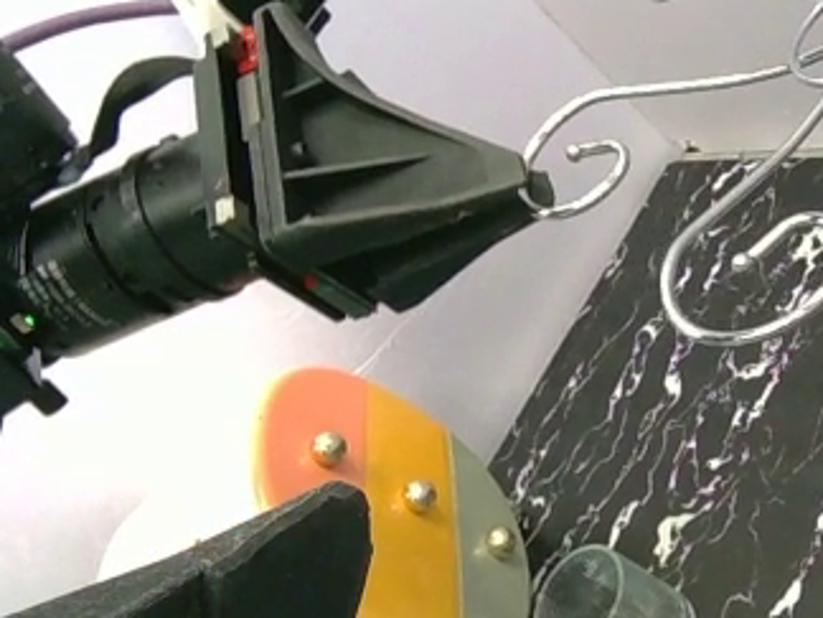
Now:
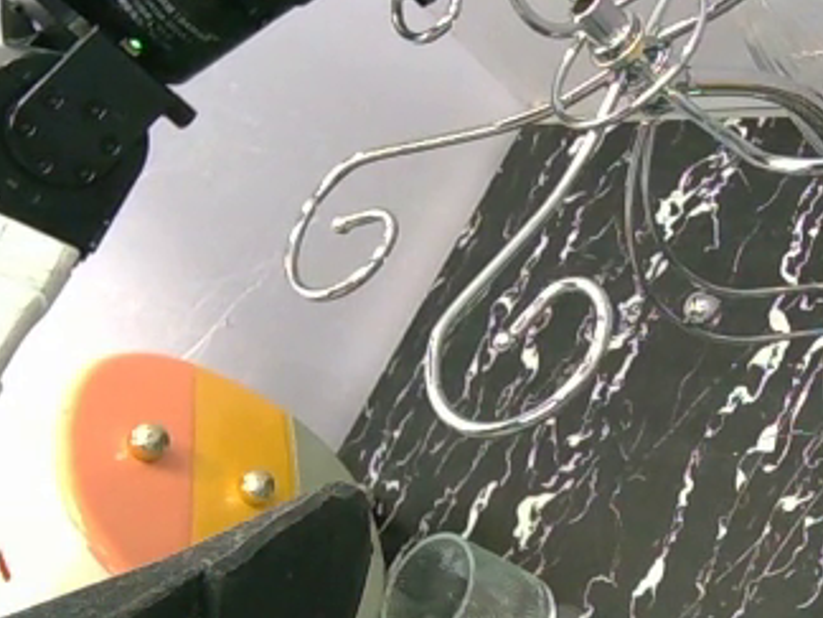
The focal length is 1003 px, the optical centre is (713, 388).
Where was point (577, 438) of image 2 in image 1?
[718, 462]
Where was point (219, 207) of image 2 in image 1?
hidden
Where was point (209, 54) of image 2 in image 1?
moved
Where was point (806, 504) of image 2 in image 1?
out of view
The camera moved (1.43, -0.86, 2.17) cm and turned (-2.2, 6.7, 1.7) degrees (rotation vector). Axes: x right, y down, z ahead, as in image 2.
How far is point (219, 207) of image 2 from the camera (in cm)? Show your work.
Match in image 1: hidden, so can't triangulate
Depth by eye ~ 78.4 cm
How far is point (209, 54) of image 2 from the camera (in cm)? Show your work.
Match in image 1: it moved, so can't triangulate
Depth by eye ~ 39.1 cm
